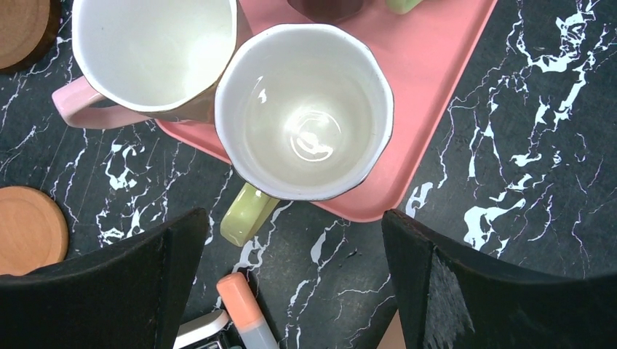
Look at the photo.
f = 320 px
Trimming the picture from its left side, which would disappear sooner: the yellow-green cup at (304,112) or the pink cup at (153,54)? the pink cup
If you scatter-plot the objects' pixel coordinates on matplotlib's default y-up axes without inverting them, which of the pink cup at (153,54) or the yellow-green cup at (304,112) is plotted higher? the yellow-green cup
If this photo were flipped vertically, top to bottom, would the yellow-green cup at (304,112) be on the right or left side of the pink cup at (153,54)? right
